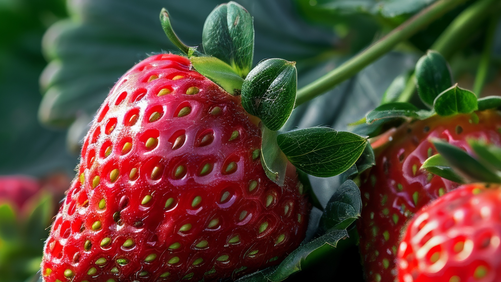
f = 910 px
| width of the strawberry at x=170, y=190 in scene | 1.5 inches |
| further back: the serrated strawberry leaf at x=139, y=30 or the strawberry stem at x=441, y=10 | The serrated strawberry leaf |
